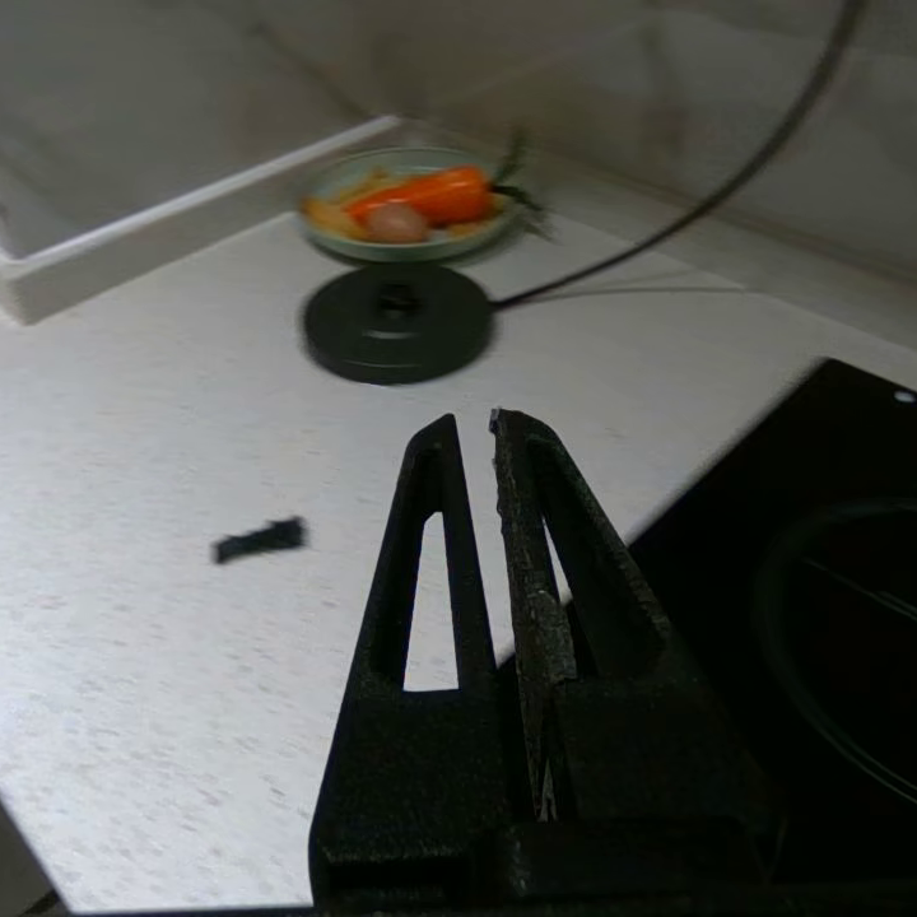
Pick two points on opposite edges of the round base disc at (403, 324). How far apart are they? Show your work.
Real size ≈ 13.6 cm
Edge pixels: (303, 324), (492, 324)
Size in the image = 492 - 303 = 189 px
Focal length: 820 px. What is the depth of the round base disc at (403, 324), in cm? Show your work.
Distance = focal length · real size / size in the image = 820 · 13.6 / 189 = 59.0 cm
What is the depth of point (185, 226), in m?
0.698
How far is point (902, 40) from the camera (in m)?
0.498
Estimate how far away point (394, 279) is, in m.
0.606
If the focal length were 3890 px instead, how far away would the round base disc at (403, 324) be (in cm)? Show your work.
Distance = focal length · real size / size in the image = 3890 · 13.6 / 189 = 279.9 cm
